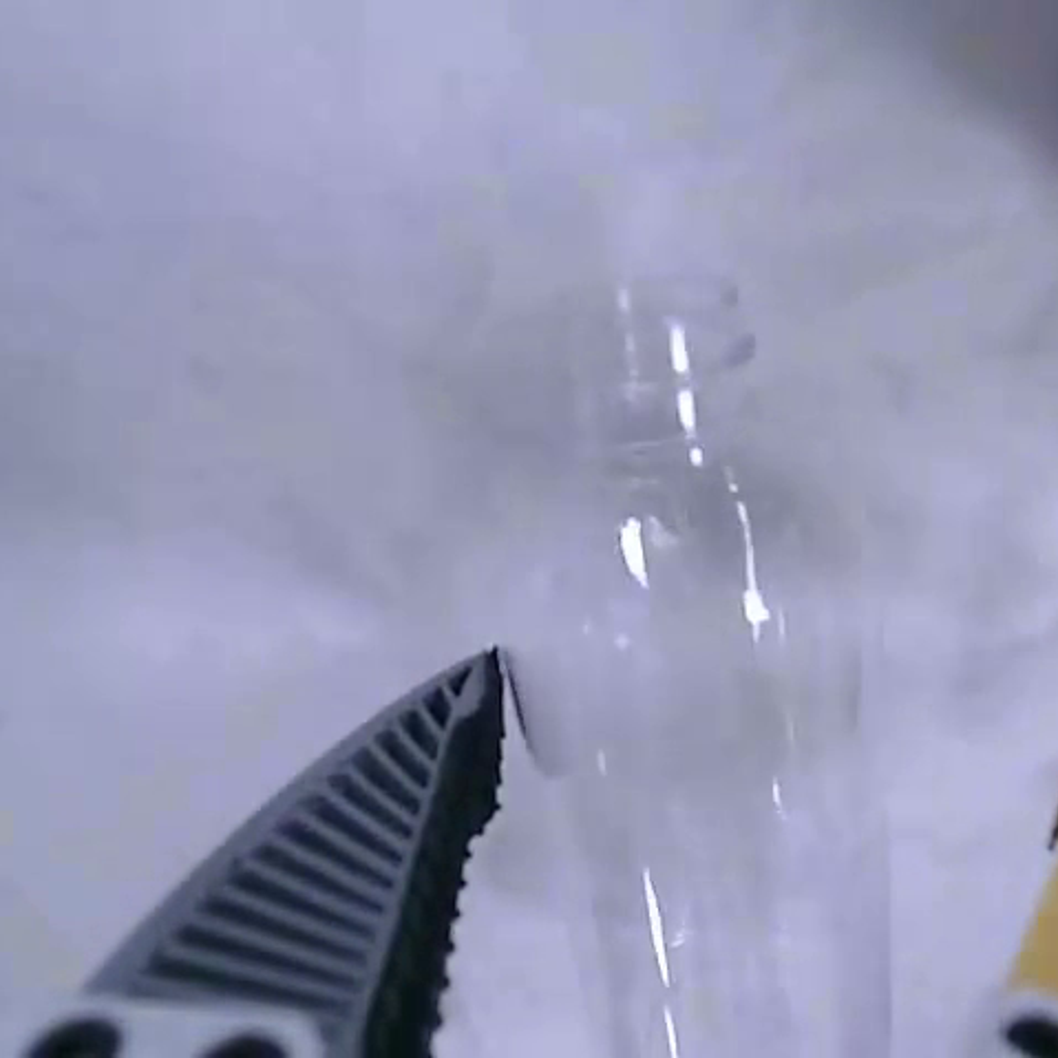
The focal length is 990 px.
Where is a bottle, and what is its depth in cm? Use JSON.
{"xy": [690, 681], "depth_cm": 14.5}
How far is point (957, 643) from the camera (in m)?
0.143
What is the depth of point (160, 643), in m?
0.142
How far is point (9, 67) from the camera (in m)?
0.112
